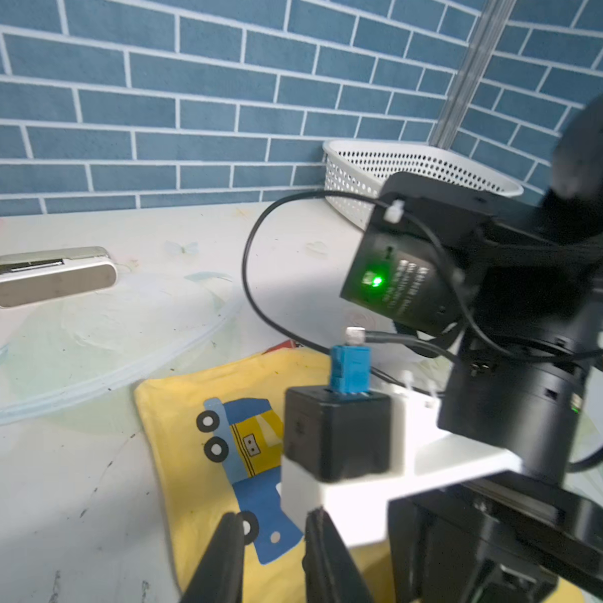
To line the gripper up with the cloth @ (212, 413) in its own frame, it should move 2 inches left and 4 inches down.
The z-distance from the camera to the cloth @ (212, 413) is 10 inches.
